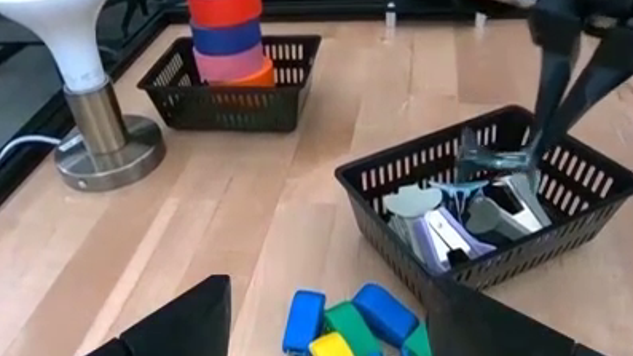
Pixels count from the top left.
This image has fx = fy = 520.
Prompt: If I wanted my jaws lined up with the black basket seen at (x=198, y=107), how far would I slide sideways?
Response: 8.6 cm to the left, roughly.

Prompt: How much farther forward along the gripper's axis is the black basket seen at (x=198, y=107) than the fingertips?
Response: Around 38.5 cm to go.

